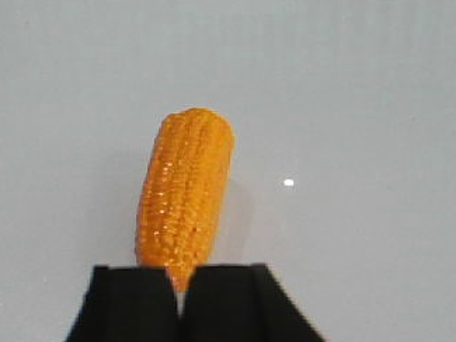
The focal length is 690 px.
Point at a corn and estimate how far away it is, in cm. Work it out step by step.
Location: (184, 185)
Opposite edges: (142, 189), (220, 206)
Size in pixels = sqrt((220 - 142)**2 + (206 - 189)**2) = 80 px
Physical size ~ 4.2 cm
Depth = focal length * physical size / size in pixels = 690 * 4.2 / 80 = 36.2 cm
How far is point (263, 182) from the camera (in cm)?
42.1
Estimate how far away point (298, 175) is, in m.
0.425
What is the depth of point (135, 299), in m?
0.102
